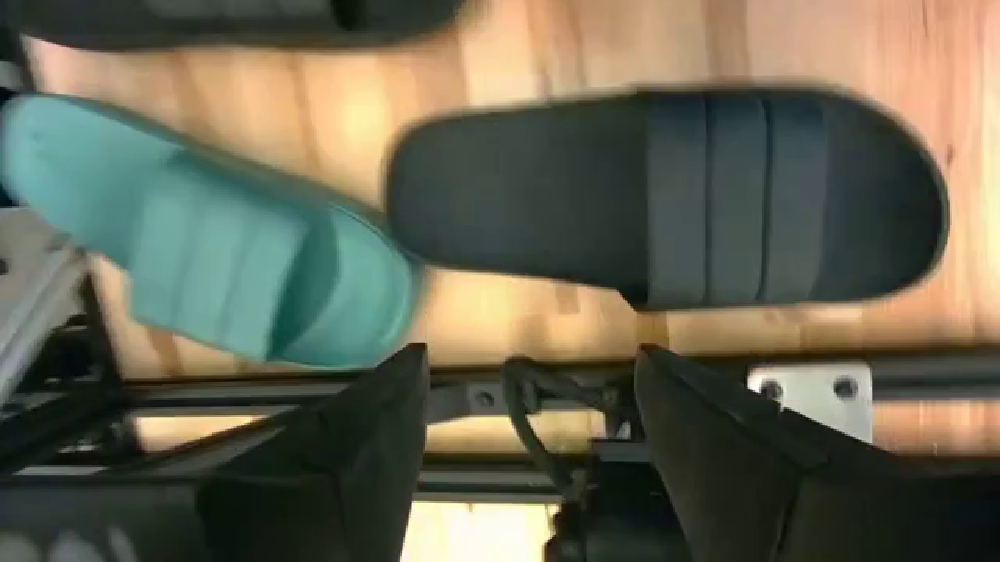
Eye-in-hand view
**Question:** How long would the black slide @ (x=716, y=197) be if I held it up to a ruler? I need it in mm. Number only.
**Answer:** 239

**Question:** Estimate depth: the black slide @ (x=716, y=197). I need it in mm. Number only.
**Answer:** 185

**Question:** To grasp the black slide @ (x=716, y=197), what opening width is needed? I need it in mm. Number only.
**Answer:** 82

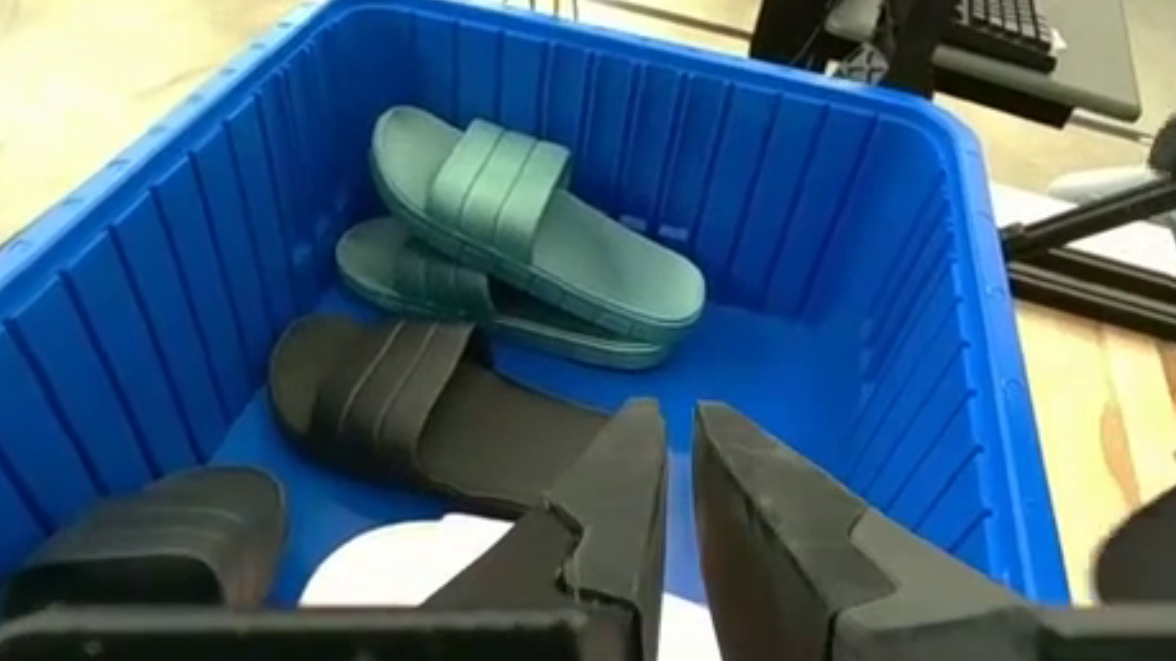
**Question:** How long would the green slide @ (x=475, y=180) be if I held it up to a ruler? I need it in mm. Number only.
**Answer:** 252

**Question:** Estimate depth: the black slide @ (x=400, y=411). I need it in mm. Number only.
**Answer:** 477

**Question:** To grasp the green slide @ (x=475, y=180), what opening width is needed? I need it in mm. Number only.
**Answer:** 97

